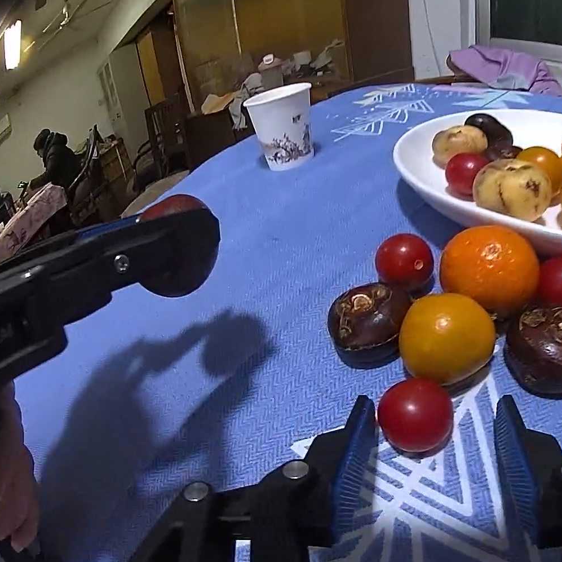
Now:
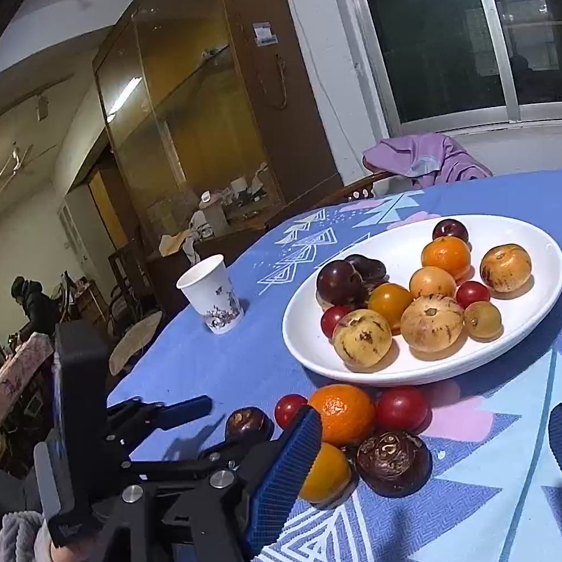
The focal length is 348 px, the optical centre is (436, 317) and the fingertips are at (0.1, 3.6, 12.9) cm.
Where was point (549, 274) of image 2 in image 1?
out of view
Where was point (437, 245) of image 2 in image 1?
out of view
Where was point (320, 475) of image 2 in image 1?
[458, 343]
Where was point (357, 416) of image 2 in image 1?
[522, 275]
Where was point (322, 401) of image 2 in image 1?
[474, 244]
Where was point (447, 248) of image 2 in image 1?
out of view
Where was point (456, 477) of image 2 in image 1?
out of view
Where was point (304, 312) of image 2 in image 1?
[415, 156]
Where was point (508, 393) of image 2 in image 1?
out of view
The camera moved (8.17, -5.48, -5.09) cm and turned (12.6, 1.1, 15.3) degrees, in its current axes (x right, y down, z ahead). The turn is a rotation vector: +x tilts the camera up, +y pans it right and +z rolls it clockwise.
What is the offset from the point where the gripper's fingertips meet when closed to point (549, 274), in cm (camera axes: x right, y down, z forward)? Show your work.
Same point in image 1: out of view, so can't triangulate
Estimated depth ≈ 27.8 cm
Right of the camera ≈ 9.4 cm
Down from the camera ≈ -3.6 cm
Offset = (right, down, depth) - fingertips = (9.4, -3.6, 27.8) - (0.1, 3.6, 12.9) = (9.3, -7.2, 14.9) cm
Between the fingers? no
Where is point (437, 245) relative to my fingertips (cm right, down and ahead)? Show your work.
Same point in image 1: out of view, so can't triangulate
Estimated depth ≈ 32.0 cm
Right of the camera = (x - centre x) · depth / focal length = (437 - 436) · 32.0 / 348 = 0.1 cm
Down from the camera = (y - centre y) · depth / focal length = (245 - 317) · 32.0 / 348 = -6.6 cm
Offset = (right, down, depth) - fingertips = (0.1, -6.6, 32.0) - (0.1, 3.6, 12.9) = (0.0, -10.2, 19.1) cm
Between the fingers? no
